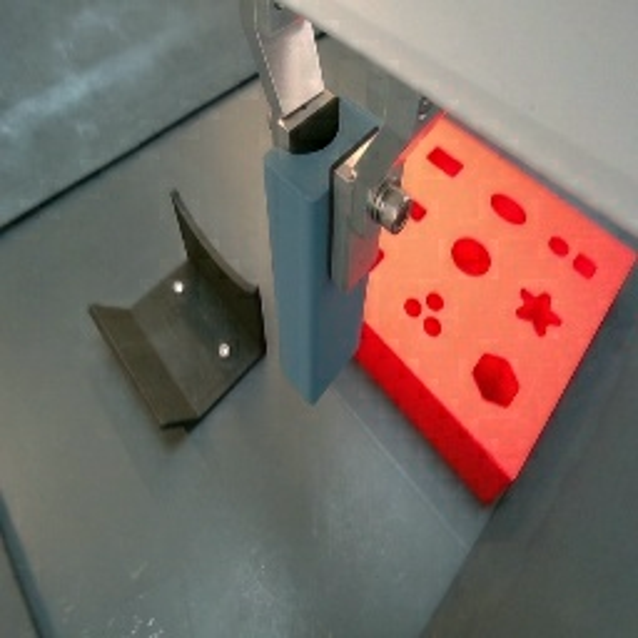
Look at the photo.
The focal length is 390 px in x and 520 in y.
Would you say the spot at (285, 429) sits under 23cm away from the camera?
No

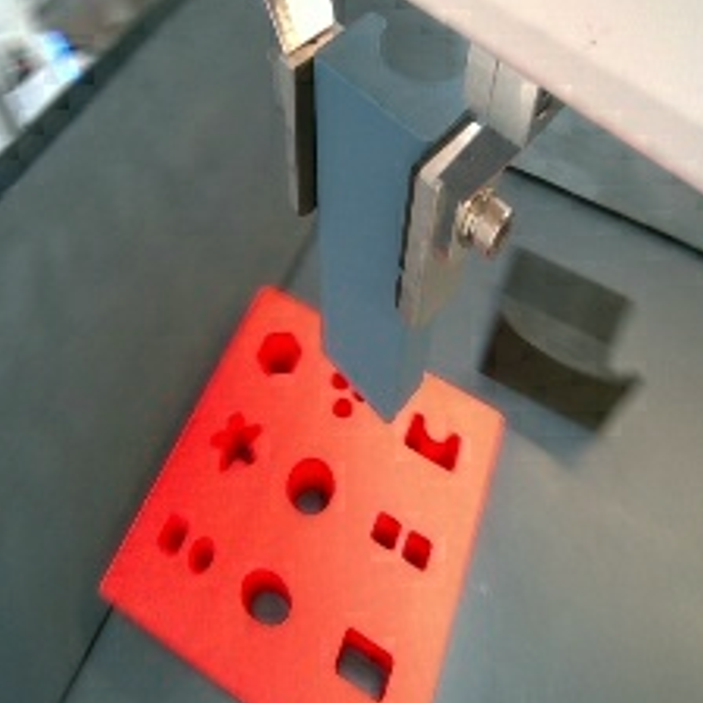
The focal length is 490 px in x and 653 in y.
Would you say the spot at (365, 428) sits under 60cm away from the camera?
Yes

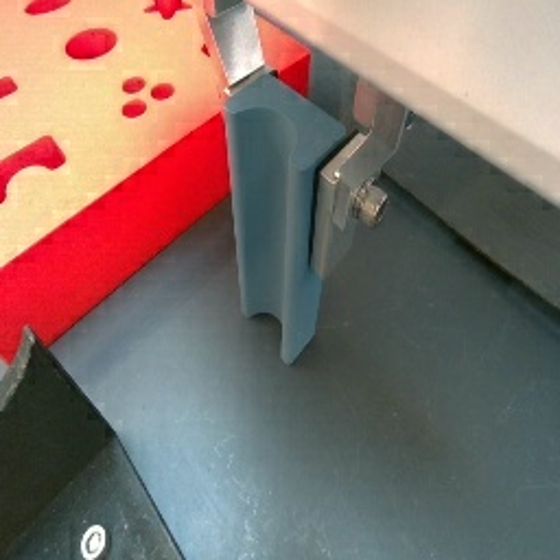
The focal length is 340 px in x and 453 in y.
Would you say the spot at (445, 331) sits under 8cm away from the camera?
No

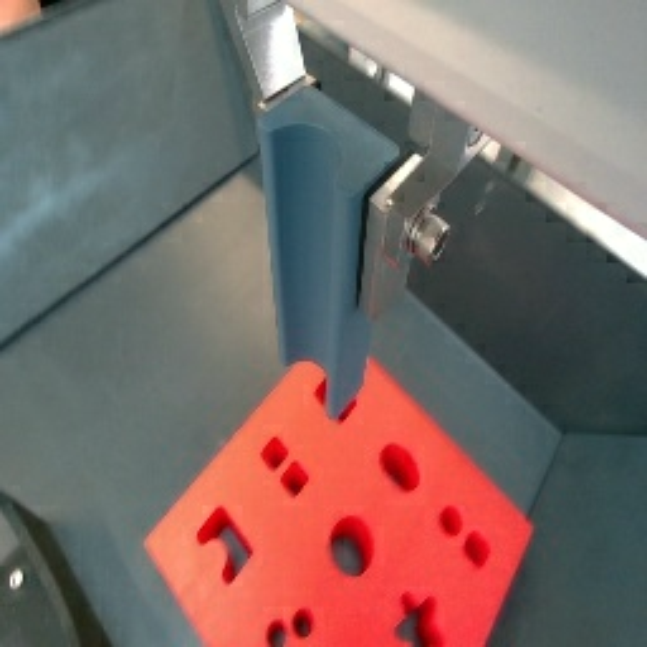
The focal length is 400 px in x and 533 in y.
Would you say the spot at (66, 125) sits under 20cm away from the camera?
No

